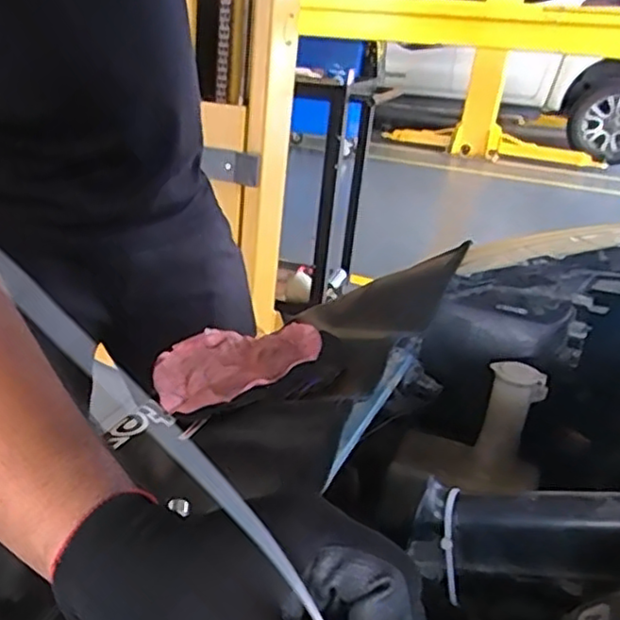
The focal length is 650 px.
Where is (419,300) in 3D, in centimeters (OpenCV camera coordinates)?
(11.4, -0.6, 71.6)

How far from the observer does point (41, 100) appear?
2.304 feet

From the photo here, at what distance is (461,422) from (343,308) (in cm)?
18.8

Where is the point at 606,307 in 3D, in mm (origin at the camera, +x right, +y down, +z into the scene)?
(329, 2, 778)

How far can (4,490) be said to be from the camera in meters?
0.250

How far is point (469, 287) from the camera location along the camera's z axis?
74.4 centimetres

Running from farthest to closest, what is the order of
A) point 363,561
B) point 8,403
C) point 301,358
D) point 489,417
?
1. point 489,417
2. point 301,358
3. point 8,403
4. point 363,561

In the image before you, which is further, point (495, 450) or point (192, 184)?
point (192, 184)

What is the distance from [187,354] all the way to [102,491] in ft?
1.227

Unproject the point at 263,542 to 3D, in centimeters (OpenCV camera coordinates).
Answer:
(-1.6, 7.8, 20.9)

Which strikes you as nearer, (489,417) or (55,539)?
(55,539)

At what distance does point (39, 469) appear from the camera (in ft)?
0.829

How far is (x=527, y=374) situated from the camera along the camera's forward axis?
68.9 centimetres

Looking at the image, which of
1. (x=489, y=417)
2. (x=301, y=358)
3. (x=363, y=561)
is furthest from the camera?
(x=489, y=417)

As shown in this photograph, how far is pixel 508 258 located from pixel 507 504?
0.401 m

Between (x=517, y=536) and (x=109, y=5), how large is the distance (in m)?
0.631

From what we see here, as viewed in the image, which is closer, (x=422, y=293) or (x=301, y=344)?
(x=301, y=344)

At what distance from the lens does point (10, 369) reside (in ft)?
0.927

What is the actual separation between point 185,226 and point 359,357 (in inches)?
14.31

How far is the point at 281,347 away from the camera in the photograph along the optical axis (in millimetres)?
628

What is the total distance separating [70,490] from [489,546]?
0.925 ft

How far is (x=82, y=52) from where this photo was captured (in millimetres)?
696

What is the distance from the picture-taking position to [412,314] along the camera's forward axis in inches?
27.18
